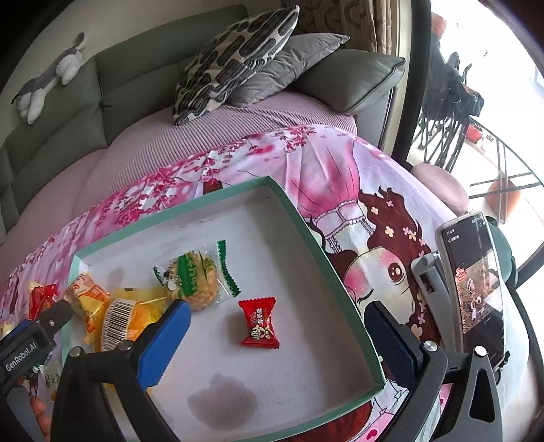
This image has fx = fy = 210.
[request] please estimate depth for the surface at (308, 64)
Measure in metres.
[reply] 0.421 m
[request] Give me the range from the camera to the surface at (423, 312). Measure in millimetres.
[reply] 150 mm
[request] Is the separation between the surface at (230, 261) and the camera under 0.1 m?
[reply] no
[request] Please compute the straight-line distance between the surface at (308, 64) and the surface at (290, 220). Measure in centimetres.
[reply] 51.8 cm
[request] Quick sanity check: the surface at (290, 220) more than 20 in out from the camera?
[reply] no
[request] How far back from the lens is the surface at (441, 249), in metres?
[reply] 0.126 m
